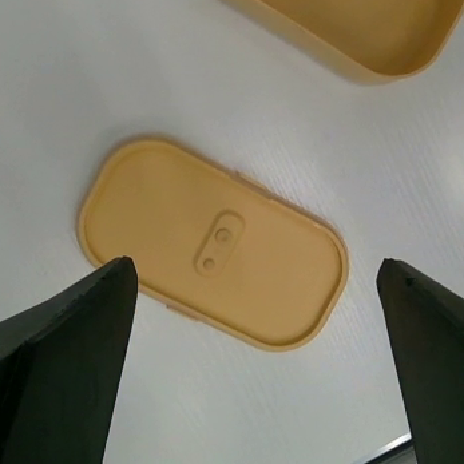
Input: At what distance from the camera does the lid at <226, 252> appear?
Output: Looks like 35.6 cm.
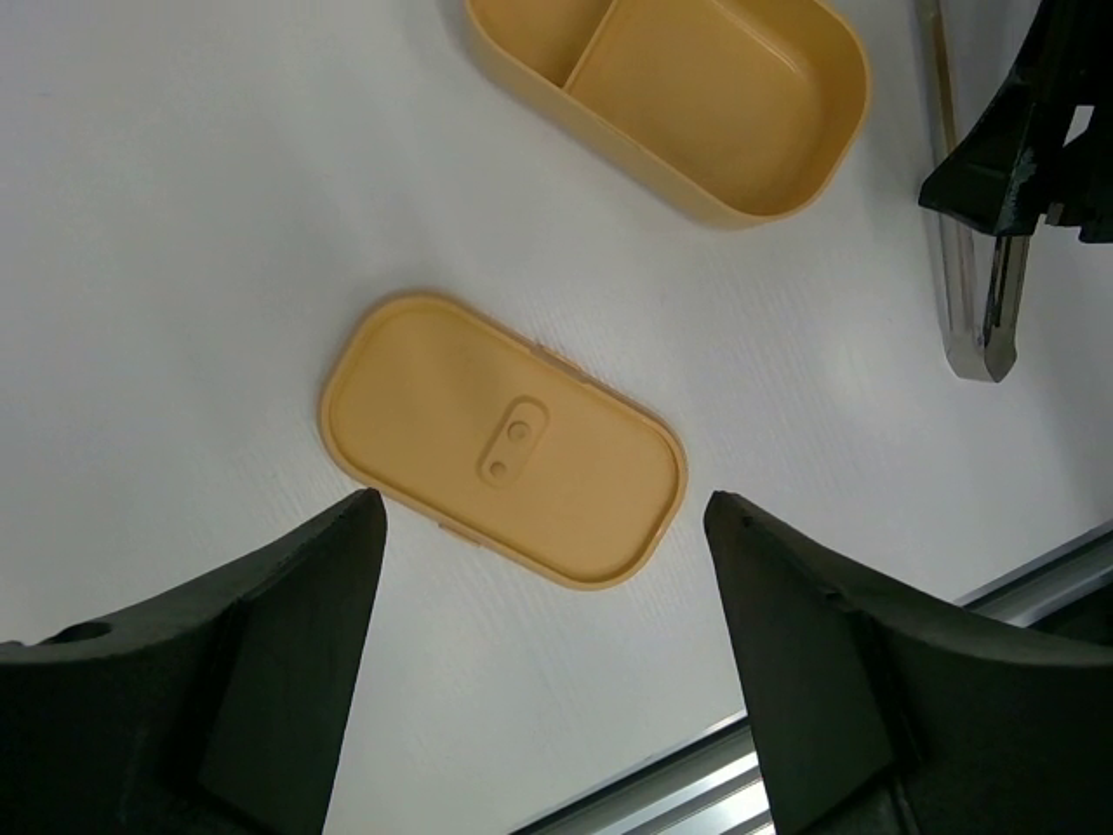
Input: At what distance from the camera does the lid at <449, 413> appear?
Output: Looks like 33.1 cm.
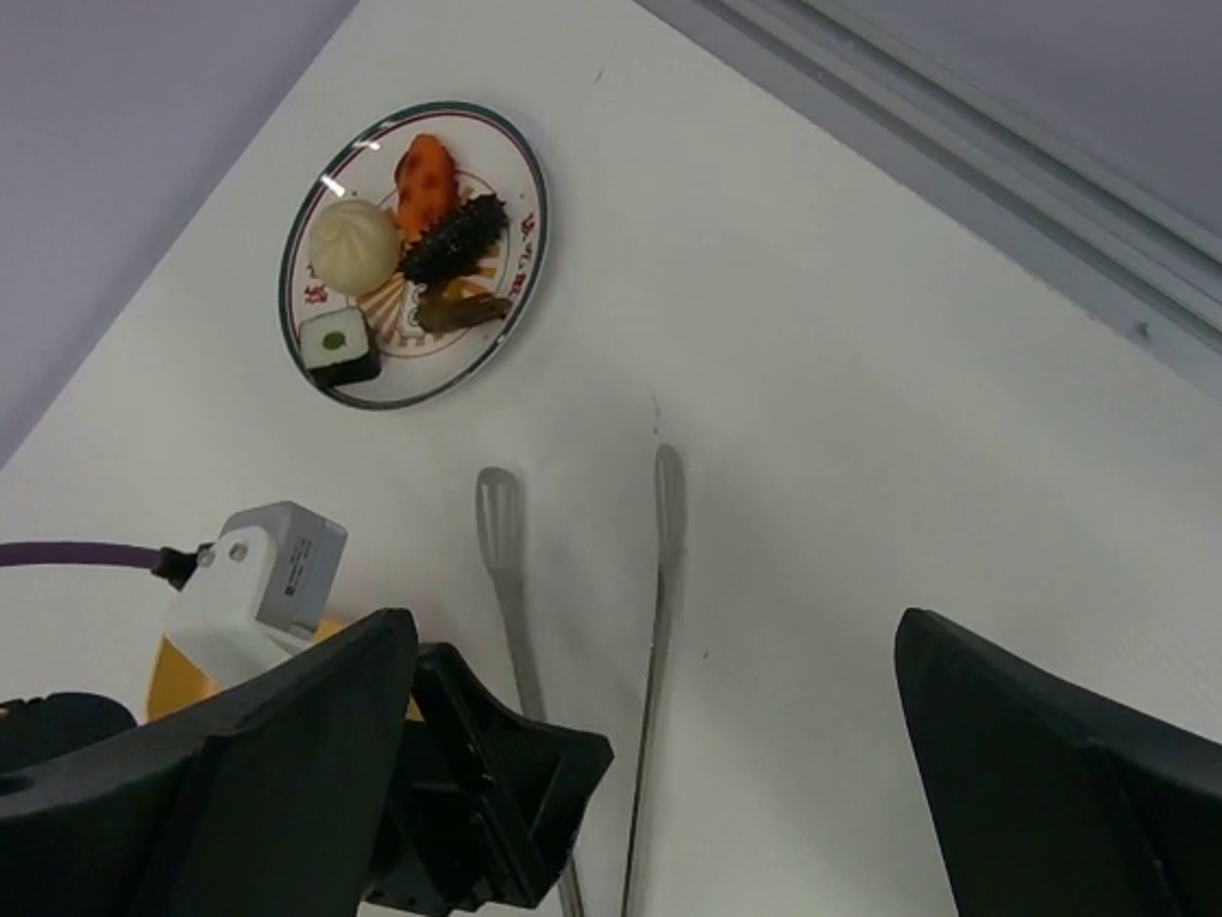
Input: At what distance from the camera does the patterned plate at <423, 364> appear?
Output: Looks like 51.8 cm.
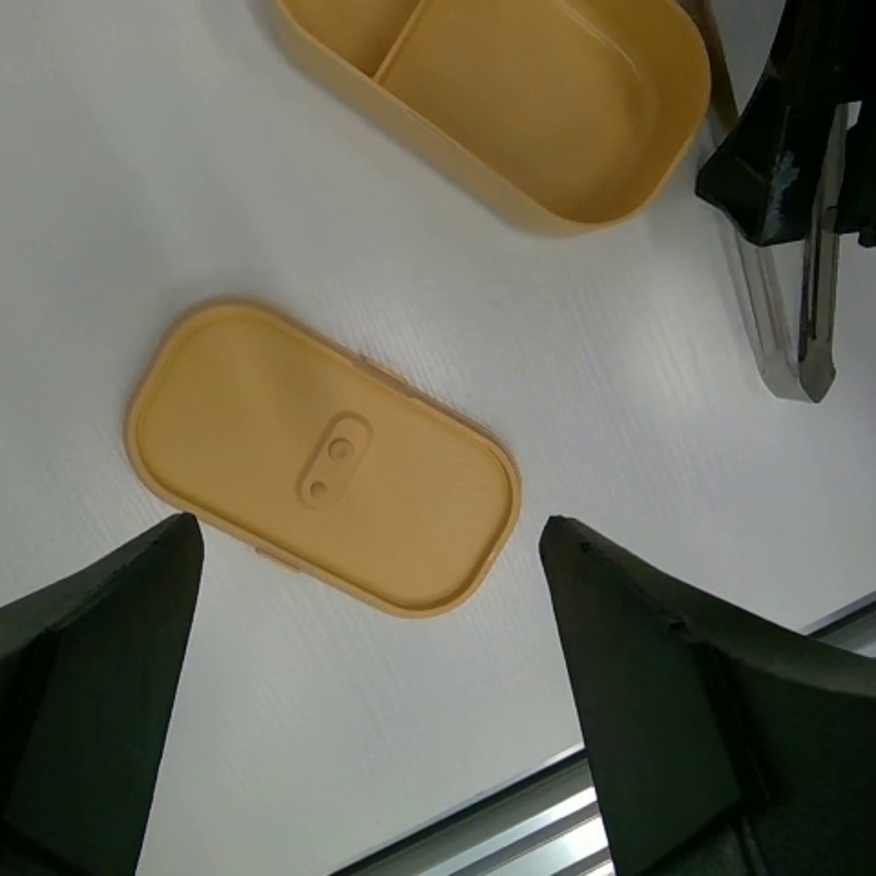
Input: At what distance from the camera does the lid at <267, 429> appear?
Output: Looks like 32.4 cm.
